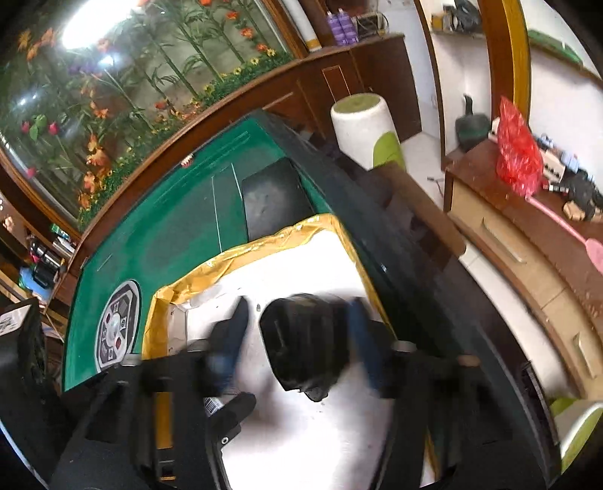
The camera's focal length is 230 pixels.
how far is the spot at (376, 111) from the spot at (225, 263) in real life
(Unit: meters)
0.938 m
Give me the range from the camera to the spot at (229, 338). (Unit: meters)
0.089 m
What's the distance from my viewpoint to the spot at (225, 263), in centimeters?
18.4 cm
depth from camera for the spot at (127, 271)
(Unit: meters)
0.353 m
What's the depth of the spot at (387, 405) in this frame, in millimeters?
103 mm
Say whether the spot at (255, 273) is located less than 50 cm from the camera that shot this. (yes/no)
yes
